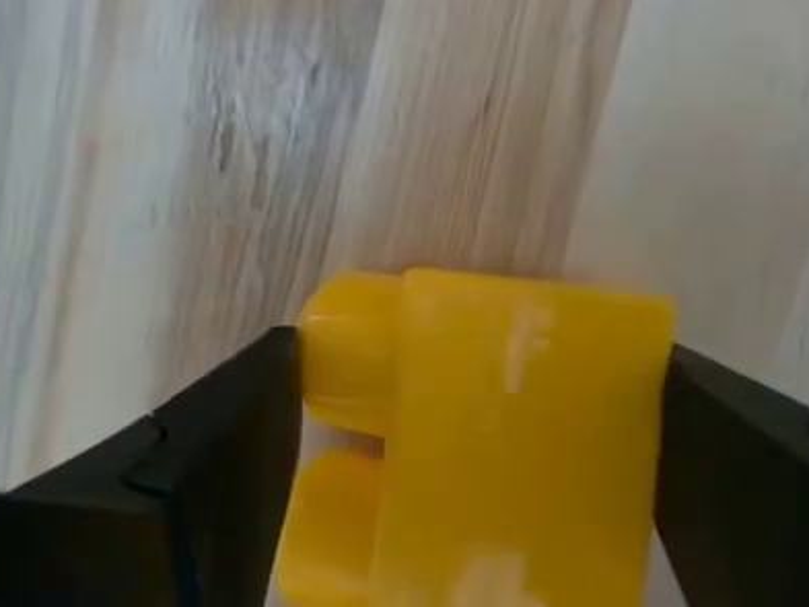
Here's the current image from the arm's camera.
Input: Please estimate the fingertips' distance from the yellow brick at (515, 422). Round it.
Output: I estimate 2cm.
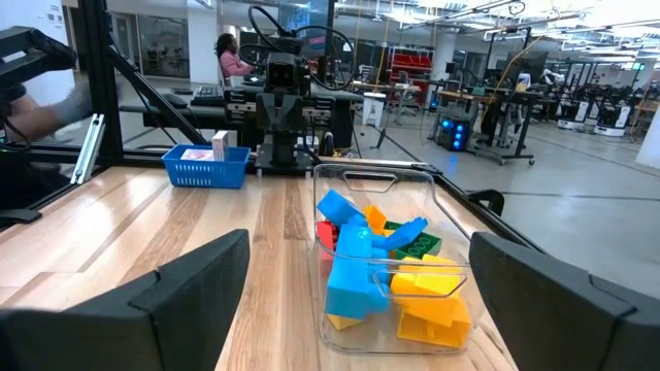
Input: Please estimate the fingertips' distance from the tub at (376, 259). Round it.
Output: I estimate 24cm.
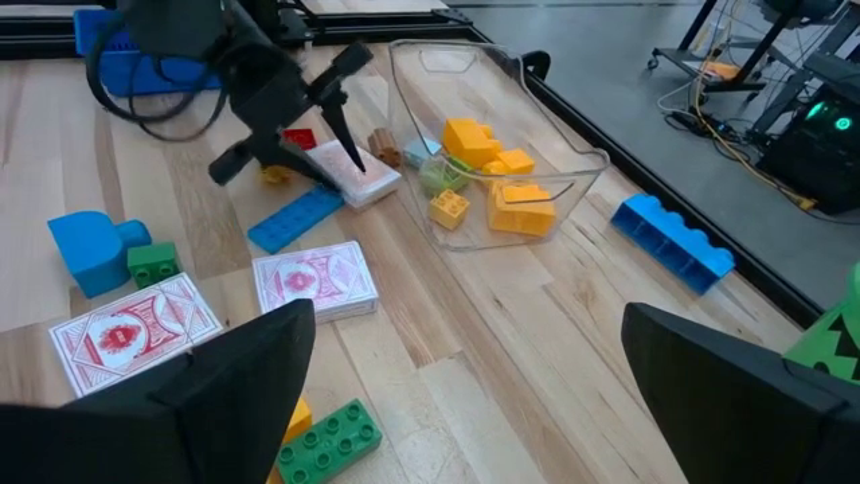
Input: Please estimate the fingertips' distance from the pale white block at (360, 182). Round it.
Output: I estimate 37cm.
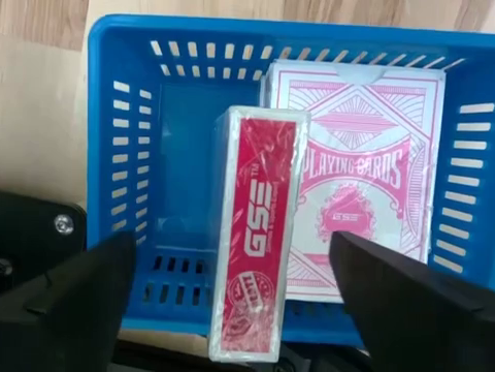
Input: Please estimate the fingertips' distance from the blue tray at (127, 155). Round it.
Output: I estimate 6cm.
